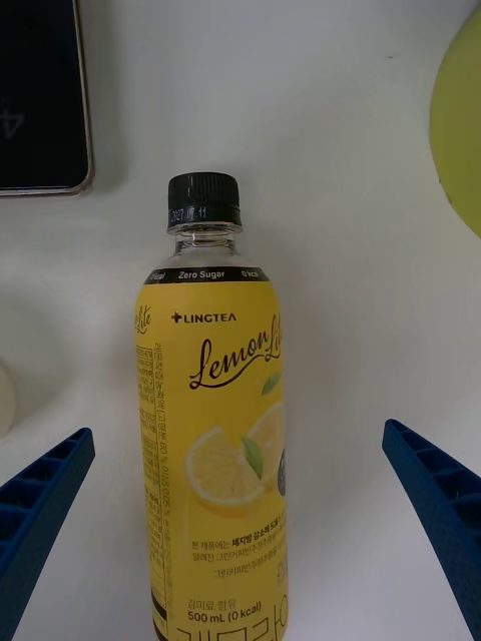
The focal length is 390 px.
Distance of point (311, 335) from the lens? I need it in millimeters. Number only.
217
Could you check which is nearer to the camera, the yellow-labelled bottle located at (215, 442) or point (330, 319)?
yellow-labelled bottle located at (215, 442)
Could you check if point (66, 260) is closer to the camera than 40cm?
yes
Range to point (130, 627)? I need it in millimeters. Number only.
214
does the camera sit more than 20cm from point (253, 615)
no
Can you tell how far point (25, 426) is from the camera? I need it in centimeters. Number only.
19.7
